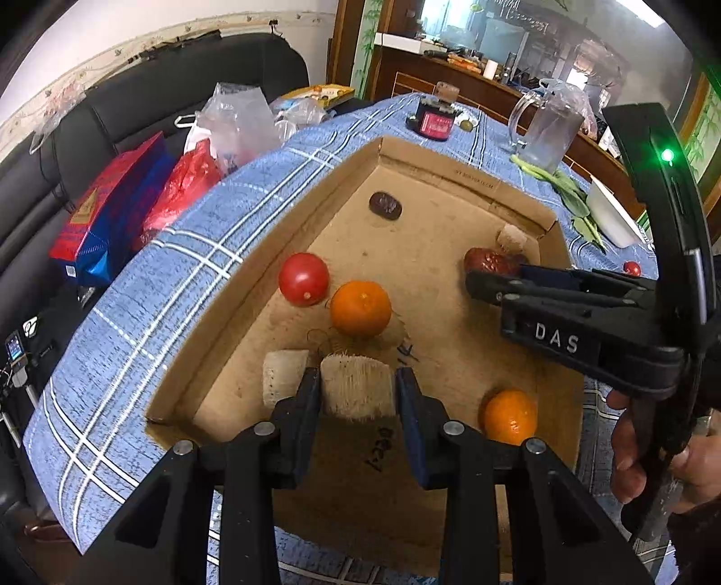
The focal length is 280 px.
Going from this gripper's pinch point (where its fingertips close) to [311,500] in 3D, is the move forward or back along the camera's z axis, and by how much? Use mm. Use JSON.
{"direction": "back", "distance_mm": 23}

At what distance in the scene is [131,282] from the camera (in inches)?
5.64

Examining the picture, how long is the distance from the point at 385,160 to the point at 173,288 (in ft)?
0.766

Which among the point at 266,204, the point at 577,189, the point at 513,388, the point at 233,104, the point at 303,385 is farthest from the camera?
the point at 233,104

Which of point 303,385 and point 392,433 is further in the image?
point 392,433

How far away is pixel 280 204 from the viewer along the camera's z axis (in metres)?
0.208

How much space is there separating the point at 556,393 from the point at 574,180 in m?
0.523

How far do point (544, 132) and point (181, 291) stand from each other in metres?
0.519

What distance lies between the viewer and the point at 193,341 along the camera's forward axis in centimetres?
11.0

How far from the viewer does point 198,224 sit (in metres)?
0.178

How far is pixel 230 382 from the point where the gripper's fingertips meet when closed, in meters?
0.071

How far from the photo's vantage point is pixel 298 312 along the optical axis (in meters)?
0.163

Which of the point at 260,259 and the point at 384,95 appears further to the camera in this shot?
the point at 384,95

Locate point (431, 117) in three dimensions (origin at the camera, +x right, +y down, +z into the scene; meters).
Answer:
(0.101, -0.262, 0.319)

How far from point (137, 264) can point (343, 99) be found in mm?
1108

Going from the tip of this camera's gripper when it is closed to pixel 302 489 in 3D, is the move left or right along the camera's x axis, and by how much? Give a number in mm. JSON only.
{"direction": "left", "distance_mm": 27}

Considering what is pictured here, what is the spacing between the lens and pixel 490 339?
17.2 cm

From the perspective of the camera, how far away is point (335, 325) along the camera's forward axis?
0.147m

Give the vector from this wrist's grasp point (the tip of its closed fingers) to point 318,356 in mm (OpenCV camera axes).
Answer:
(-22, -5, 19)

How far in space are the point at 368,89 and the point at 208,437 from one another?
139.1 centimetres

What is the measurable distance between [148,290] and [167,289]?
0.051ft

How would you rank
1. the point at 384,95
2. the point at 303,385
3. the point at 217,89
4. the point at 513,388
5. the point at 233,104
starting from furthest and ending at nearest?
the point at 384,95, the point at 217,89, the point at 233,104, the point at 513,388, the point at 303,385

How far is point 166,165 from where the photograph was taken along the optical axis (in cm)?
45.1

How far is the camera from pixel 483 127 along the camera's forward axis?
0.432 meters

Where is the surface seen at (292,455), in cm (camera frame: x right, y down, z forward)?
(-1.8, 4.2, 6.6)

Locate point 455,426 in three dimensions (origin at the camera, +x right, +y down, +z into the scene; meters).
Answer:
(0.028, 0.036, 0.072)

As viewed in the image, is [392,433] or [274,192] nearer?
[392,433]
